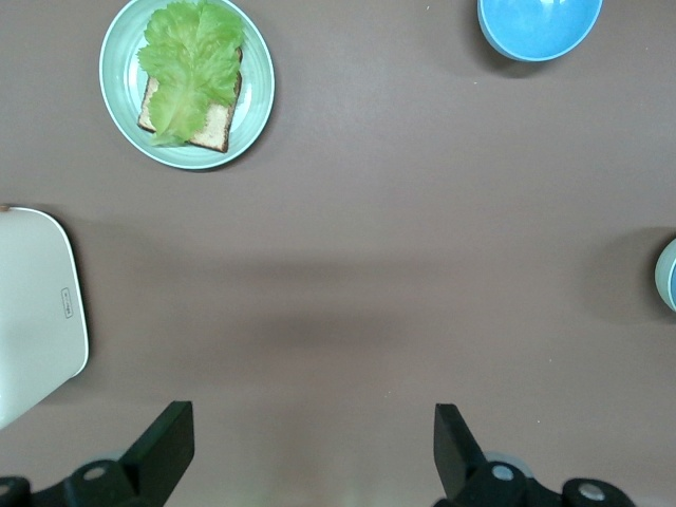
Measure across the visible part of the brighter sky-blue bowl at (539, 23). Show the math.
Physical span ≈ 11.6 cm
Edge pixels: (482, 31), (589, 31)
Apparent span = 589 - 482 = 107 px
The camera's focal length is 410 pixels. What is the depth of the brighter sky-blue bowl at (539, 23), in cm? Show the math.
Depth = focal length · physical span / apparent span = 410 · 11.6 / 107 = 44.4 cm
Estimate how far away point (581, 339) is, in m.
0.578
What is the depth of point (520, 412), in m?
0.600
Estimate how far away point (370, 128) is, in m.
0.509
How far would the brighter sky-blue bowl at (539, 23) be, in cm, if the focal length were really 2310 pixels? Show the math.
Depth = focal length · physical span / apparent span = 2310 · 11.6 / 107 = 250.4 cm
